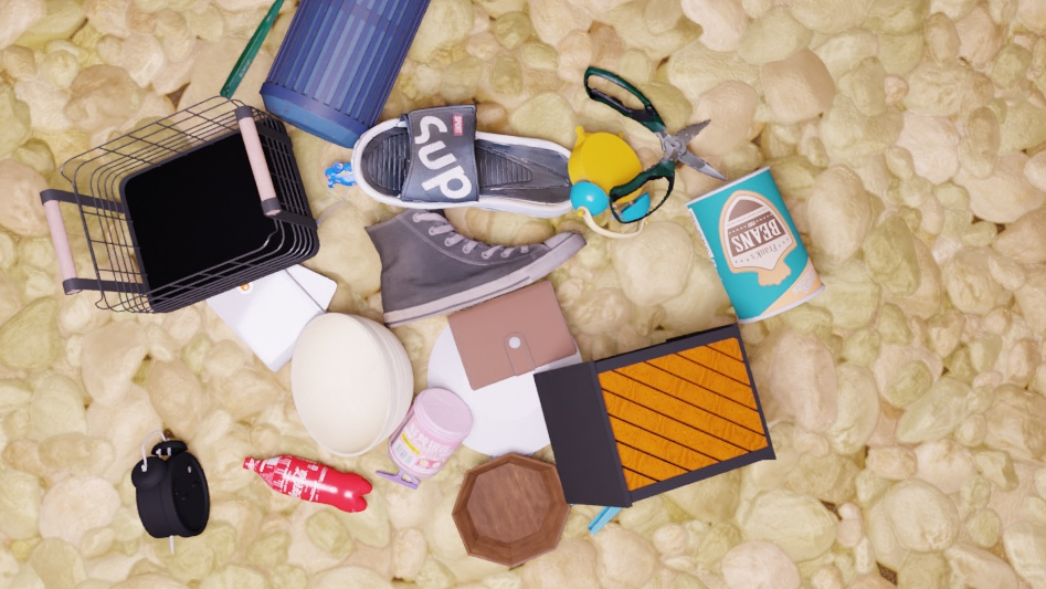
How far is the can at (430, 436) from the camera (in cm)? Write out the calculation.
Edges: (458, 395), (401, 481)
Actual span across the line of sight ~ 11.0 cm
Span in pixels = sqrt((458 - 401)**2 + (481 - 395)**2) = 103 px
Focal length ~ 1010 px
Distance from the camera = focal length * actual span / span in pixels = 1010 * 11.0 / 103 = 107.9 cm
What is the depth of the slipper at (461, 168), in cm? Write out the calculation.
Edges: (352, 150), (569, 164)
Actual span across the line of sight ~ 22.9 cm
Span in pixels = sqrt((569 - 352)**2 + (164 - 150)**2) = 217 px
Distance from the camera = focal length * actual span / span in pixels = 1010 * 22.9 / 217 = 106.6 cm
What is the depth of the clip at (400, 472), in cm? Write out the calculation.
Edges: (389, 451), (416, 489)
Actual span across the line of sight ~ 5.3 cm
Span in pixels = sqrt((416 - 389)**2 + (489 - 451)**2) = 47 px
Distance from the camera = focal length * actual span / span in pixels = 1010 * 5.3 / 47 = 113.9 cm
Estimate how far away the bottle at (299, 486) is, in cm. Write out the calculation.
Edges: (244, 460), (368, 493)
Actual span across the line of sight ~ 14.0 cm
Span in pixels = sqrt((368 - 244)**2 + (493 - 460)**2) = 128 px
Distance from the camera = focal length * actual span / span in pixels = 1010 * 14.0 / 128 = 110.5 cm
